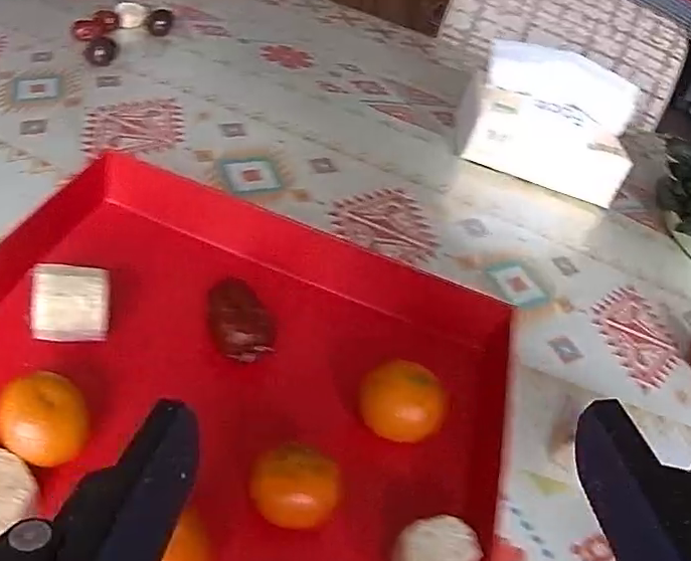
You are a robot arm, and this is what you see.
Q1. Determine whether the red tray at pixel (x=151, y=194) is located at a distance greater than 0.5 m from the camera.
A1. No

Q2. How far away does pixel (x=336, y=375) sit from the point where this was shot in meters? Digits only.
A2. 0.288

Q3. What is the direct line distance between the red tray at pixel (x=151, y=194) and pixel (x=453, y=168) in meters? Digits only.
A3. 0.251

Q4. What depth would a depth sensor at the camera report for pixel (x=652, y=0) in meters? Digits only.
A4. 2.434

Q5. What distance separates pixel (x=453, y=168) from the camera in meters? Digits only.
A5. 0.480

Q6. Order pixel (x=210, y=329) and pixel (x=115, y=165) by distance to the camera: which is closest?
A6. pixel (x=210, y=329)

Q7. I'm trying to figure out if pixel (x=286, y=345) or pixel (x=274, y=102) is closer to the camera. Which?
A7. pixel (x=286, y=345)

